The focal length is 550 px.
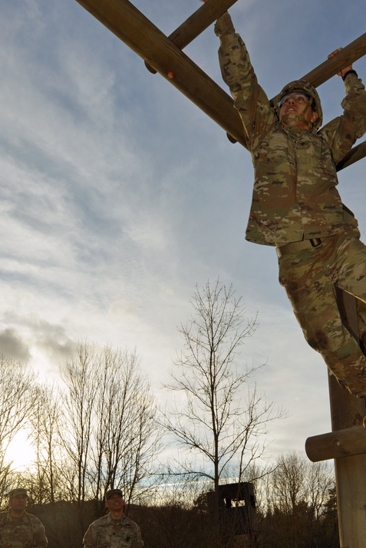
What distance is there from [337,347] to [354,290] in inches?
14.0

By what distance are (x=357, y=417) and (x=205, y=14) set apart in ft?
9.51

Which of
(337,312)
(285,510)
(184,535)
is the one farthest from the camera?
(285,510)

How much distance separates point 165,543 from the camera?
40.1 feet

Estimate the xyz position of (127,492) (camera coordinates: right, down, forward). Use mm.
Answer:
(-1731, 6730, 16216)

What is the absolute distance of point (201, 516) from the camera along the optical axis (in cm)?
1318

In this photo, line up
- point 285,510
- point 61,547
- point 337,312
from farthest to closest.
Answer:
point 285,510
point 61,547
point 337,312

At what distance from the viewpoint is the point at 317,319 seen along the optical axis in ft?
11.2

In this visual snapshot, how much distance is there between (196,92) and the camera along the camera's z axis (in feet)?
14.2

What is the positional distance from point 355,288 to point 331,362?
0.47 metres

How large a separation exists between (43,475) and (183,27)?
19284 mm

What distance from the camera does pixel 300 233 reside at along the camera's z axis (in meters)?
3.53

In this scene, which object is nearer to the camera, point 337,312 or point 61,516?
point 337,312

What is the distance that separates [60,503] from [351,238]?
1771cm

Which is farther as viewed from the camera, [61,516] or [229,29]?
[61,516]

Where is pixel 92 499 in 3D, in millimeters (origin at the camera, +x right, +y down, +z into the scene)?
(-3002, 7391, 17285)

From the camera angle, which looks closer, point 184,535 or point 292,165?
point 292,165

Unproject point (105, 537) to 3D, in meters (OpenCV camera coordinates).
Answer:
(-1.05, 3.51, 6.92)

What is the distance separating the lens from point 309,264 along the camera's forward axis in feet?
11.5

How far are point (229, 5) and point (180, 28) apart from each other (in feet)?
1.20

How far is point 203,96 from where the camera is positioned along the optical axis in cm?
437

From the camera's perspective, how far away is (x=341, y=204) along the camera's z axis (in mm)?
3603

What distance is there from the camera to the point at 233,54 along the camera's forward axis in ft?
12.7
